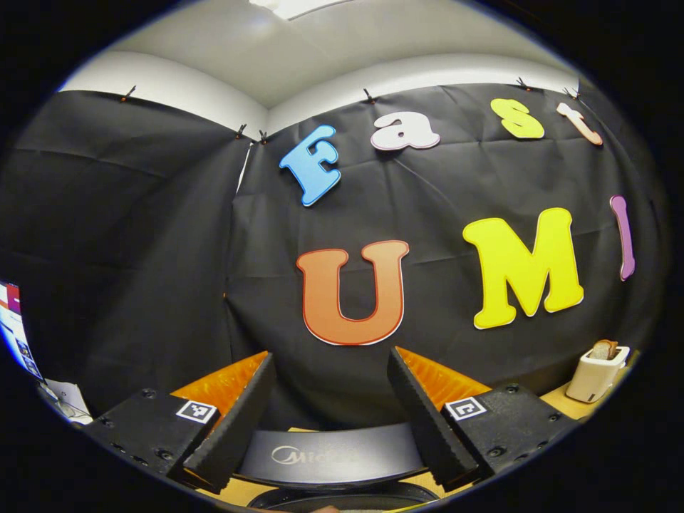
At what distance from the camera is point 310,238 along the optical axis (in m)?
0.653

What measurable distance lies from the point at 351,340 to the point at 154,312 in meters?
0.582

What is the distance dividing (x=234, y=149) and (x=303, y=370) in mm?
991

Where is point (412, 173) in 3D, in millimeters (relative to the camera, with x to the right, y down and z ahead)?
(199, -262, 570)

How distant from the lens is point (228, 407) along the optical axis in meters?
0.067

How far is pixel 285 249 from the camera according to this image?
671mm

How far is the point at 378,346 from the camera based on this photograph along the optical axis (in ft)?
1.601

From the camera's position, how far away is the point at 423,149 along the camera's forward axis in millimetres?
564

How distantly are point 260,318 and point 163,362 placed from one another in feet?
1.231

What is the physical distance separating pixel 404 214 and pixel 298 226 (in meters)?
0.324

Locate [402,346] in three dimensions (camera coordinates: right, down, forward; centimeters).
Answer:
(14.1, 23.6, 47.2)

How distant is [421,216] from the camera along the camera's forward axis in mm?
540

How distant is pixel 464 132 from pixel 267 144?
0.803m

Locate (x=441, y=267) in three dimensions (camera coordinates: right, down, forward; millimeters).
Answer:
(232, 29, 491)

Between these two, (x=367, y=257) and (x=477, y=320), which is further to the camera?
(x=367, y=257)

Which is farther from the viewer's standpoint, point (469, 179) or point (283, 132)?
point (283, 132)

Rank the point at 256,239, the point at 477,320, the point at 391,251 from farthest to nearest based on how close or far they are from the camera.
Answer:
the point at 256,239 > the point at 391,251 > the point at 477,320

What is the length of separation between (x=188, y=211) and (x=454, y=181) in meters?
0.829

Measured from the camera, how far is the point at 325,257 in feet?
1.984

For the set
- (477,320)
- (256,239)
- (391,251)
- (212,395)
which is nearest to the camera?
(212,395)

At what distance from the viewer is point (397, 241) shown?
549 mm

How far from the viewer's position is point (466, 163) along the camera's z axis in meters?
0.502

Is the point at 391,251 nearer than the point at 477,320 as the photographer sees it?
No
